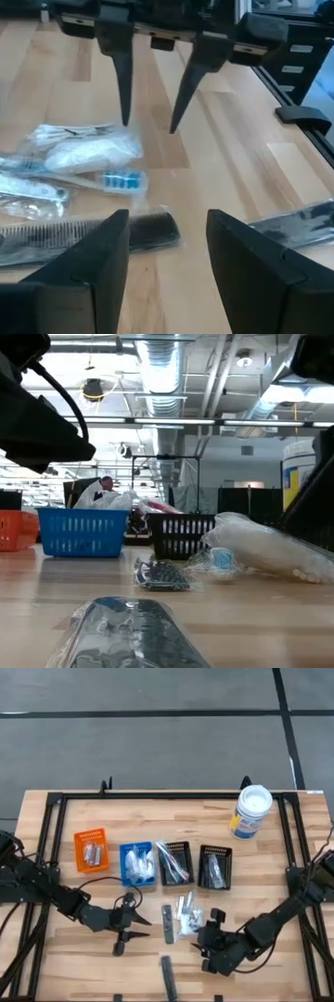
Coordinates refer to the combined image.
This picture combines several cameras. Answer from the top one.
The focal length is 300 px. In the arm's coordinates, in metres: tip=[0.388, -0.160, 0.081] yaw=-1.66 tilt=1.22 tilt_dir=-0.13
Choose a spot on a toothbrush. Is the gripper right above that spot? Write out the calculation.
Toothbrush: at (46, 171)
Where the gripper would land: (148, 328)
Error right in the picture: about -0.077 m
Error up in the picture: about 0.100 m
Picture right, in the arm's axes = (cos(yaw), sin(yaw)) = (cos(-1.66), sin(-1.66)) = (-0.089, -0.996)
Picture up, in the arm's axes = (-sin(yaw), cos(yaw)) = (0.996, -0.089)
Move = error right * picture right + error up * picture up = -0.077 * (-0.089, -0.996) + 0.100 * (0.996, -0.089) = (0.106, 0.068) m
New position = tip + move = (0.388, -0.160) + (0.106, 0.068) = (0.494, -0.092) m
Length of the move = sqrt(0.106^2 + 0.068^2) = 0.126 m
Lined up (within 0.02 m)? 0.126 >= 0.02, so no
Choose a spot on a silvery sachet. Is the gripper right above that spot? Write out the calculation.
Silvery sachet: at (12, 186)
Where the gripper would land: (148, 328)
Error right in the picture: about -0.104 m
Error up in the picture: about 0.093 m
Picture right, in the arm's axes = (cos(yaw), sin(yaw)) = (cos(-1.66), sin(-1.66)) = (-0.089, -0.996)
Picture up, in the arm's axes = (-sin(yaw), cos(yaw)) = (0.996, -0.089)
Move = error right * picture right + error up * picture up = -0.104 * (-0.089, -0.996) + 0.093 * (0.996, -0.089) = (0.102, 0.095) m
New position = tip + move = (0.388, -0.160) + (0.102, 0.095) = (0.490, -0.065) m
Length of the move = sqrt(0.102^2 + 0.095^2) = 0.139 m
Lined up (within 0.02 m)? 0.139 >= 0.02, so no
